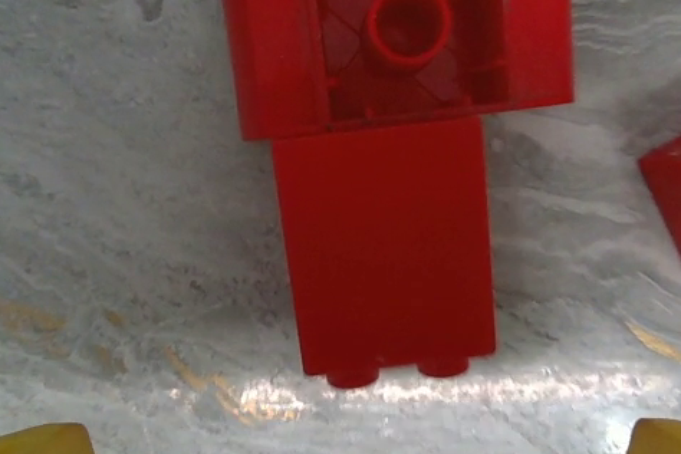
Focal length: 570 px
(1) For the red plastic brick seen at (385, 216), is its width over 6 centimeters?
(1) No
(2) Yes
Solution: 1
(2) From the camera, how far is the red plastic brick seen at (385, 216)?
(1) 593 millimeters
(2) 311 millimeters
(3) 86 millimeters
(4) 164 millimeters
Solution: 3
